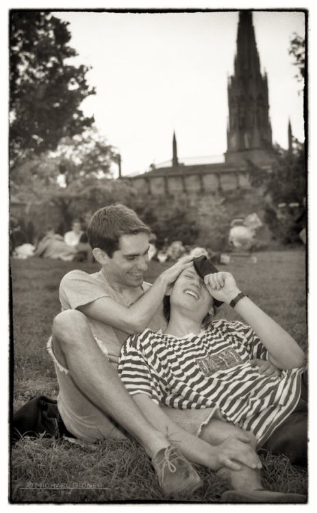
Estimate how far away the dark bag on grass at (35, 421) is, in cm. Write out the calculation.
Edges: (12, 418), (58, 418)
True size ≈ 25.6 cm
Apparent size = 58 - 12 = 46 px
Focal length ≈ 500 px
Depth = focal length × true size / apparent size = 500 × 25.6 / 46 = 278.3 cm
